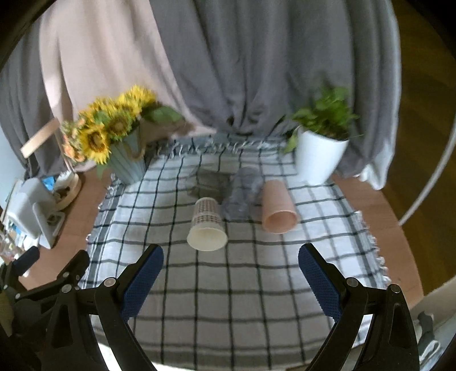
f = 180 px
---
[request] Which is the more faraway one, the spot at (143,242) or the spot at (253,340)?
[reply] spot at (143,242)
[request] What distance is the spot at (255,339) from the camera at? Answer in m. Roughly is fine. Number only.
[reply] 0.22
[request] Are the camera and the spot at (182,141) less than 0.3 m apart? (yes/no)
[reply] no
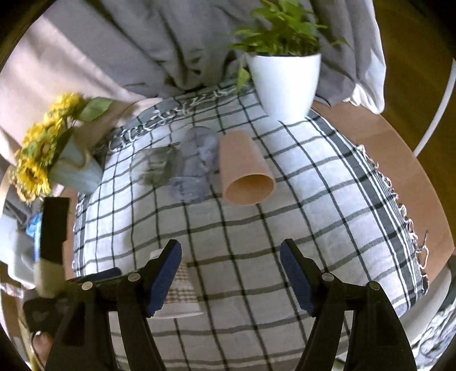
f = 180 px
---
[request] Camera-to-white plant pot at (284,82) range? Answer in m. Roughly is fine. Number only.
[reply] 0.23
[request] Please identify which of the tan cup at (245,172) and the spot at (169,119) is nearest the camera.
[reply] tan cup at (245,172)
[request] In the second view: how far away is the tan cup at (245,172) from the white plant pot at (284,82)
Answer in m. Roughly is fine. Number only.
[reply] 0.17
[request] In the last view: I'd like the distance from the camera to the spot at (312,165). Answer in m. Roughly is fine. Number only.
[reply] 0.26
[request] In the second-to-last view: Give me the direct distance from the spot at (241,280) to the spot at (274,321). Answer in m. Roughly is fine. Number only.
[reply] 0.10
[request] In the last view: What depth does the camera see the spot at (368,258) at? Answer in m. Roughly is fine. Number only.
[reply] 0.17
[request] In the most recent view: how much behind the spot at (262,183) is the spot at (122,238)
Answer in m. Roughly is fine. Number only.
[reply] 0.05
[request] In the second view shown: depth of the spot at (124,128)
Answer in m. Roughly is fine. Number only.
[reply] 0.42
